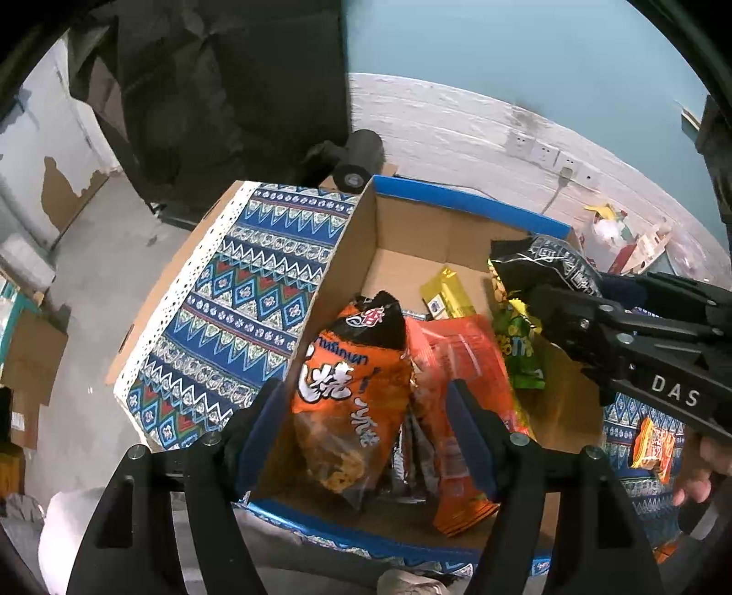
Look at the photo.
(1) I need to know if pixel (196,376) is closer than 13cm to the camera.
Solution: no
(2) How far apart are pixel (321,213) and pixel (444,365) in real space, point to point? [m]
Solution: 0.284
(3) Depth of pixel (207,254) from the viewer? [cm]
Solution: 35.4
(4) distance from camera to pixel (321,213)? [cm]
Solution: 38.1
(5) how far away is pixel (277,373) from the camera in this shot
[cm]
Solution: 28.8
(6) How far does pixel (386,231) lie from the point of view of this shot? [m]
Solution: 0.328
